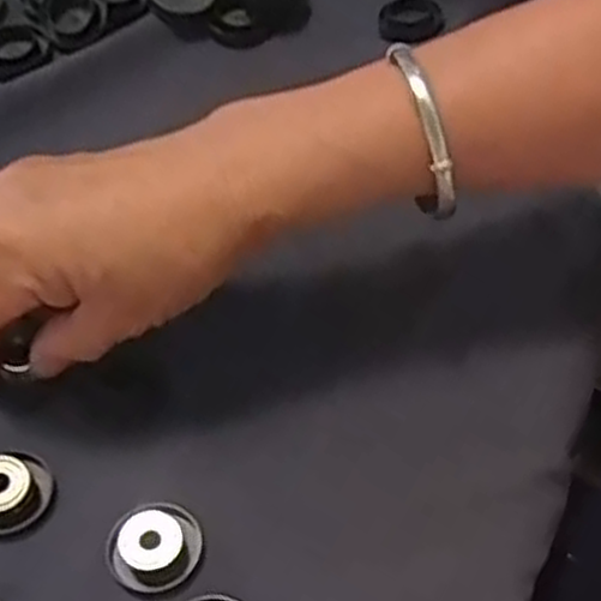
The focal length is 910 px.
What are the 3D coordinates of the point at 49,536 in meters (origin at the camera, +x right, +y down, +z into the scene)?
(-0.093, 0.089, 0.349)

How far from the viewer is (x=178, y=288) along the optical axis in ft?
1.087

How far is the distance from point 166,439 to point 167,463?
1.0 centimetres

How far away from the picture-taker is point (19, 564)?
0.343m

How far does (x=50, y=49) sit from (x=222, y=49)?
0.270 feet

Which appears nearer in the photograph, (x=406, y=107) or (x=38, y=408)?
(x=406, y=107)

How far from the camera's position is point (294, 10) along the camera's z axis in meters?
0.500

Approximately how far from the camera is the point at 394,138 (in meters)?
0.319

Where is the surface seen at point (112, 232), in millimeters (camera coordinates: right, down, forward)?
(-61, -21, 320)

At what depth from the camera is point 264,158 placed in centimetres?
32.4

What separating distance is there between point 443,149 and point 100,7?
24.3 cm

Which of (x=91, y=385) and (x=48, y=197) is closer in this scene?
(x=48, y=197)

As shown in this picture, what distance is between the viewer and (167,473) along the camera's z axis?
1.163ft

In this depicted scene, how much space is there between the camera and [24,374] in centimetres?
37.8

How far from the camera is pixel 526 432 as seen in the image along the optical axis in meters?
0.356

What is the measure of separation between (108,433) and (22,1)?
0.839 feet

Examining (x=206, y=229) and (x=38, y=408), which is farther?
(x=38, y=408)

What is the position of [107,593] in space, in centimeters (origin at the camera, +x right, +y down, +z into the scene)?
(-6.9, 10.6, 33.2)

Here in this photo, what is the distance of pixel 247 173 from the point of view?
32.3cm

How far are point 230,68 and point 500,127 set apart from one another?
0.206 m

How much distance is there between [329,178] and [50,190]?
0.300 feet
